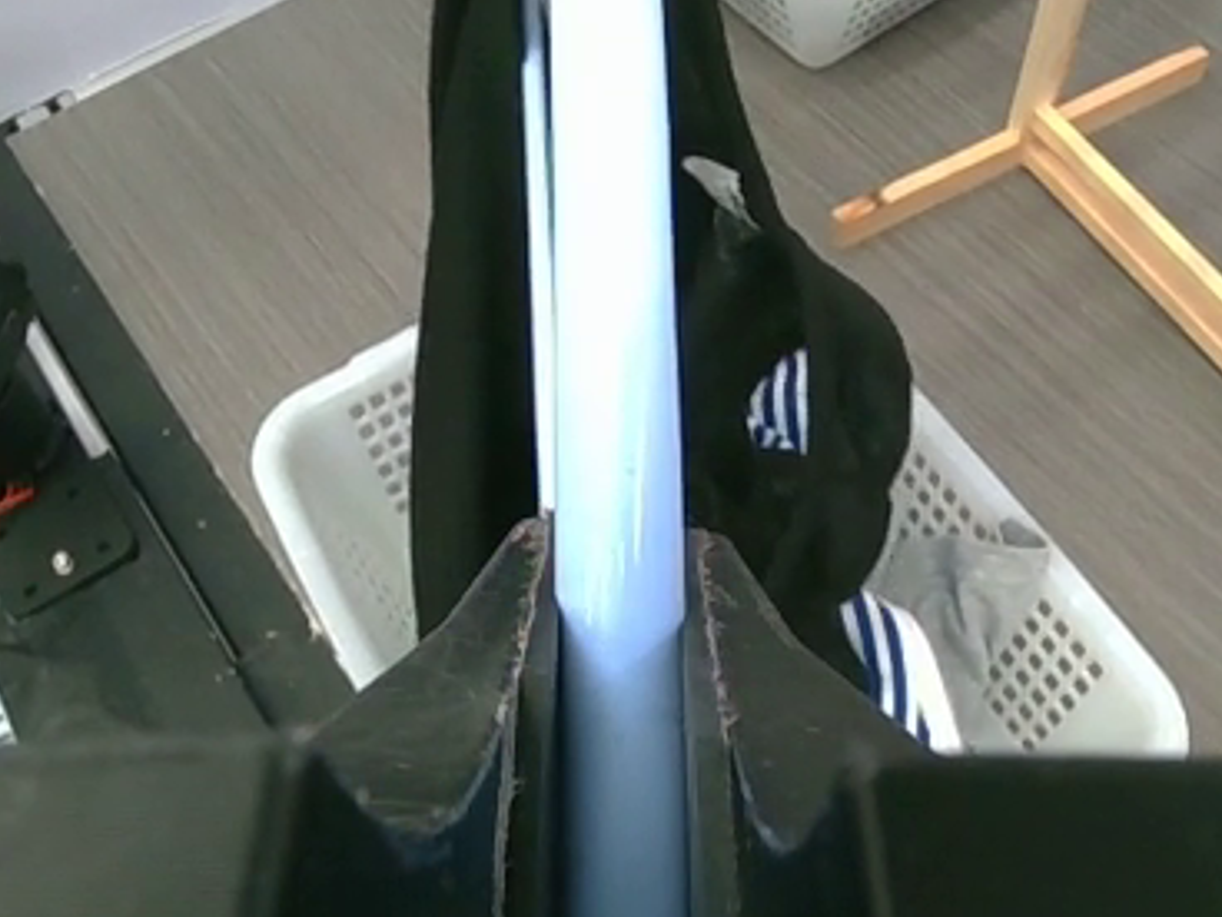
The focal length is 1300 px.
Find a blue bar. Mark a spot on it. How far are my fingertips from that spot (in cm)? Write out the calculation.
Where the fingertips would meet: pixel (631, 551), depth ≈ 14.9 cm
Blue bar: pixel (619, 363), depth ≈ 11.7 cm
Ahead = object depth - fingertip depth = 11.7 - 14.9 = -3.2 cm
Right of the fingertips ≈ 0.0 cm
Down from the fingertips ≈ -2.1 cm
Straight-line distance = √(ahead² + right² + down²) = √((-3.2)² + 0.0² + (-2.1)²) = 3.8 cm
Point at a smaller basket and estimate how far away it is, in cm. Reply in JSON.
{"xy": [1084, 692], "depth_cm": 53.1}
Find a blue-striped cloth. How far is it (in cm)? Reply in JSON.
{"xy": [898, 659], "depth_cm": 48.0}
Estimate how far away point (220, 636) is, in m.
0.642
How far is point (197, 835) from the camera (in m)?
0.034
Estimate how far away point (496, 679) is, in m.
0.094
